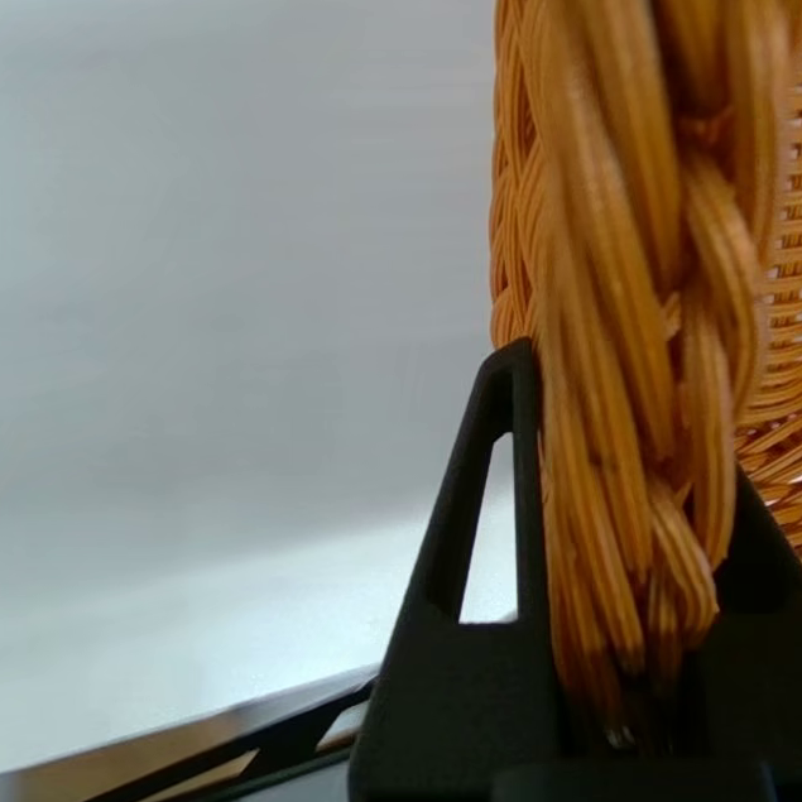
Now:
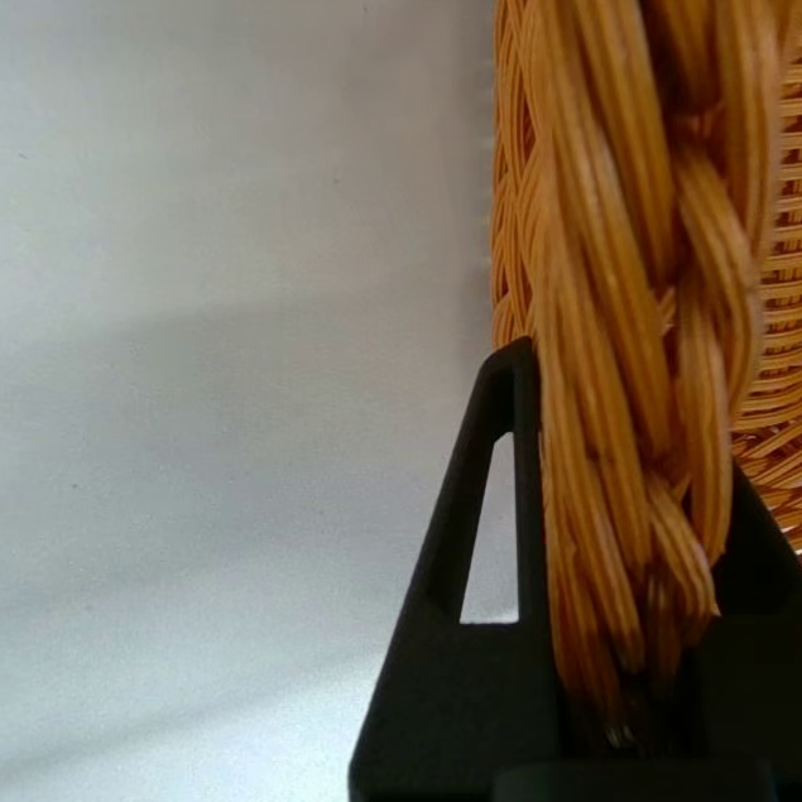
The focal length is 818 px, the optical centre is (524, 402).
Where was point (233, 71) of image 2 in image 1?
out of view
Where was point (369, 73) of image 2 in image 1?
out of view
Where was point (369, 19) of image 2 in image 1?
out of view
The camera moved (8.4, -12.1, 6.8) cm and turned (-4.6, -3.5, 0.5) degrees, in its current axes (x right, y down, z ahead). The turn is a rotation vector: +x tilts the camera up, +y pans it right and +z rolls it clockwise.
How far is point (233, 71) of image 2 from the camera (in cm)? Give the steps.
Match in image 1: out of view, so can't triangulate
Estimated depth ≈ 13.3 cm
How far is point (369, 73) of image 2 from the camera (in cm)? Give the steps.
Match in image 1: out of view, so can't triangulate
Estimated depth ≈ 14.2 cm
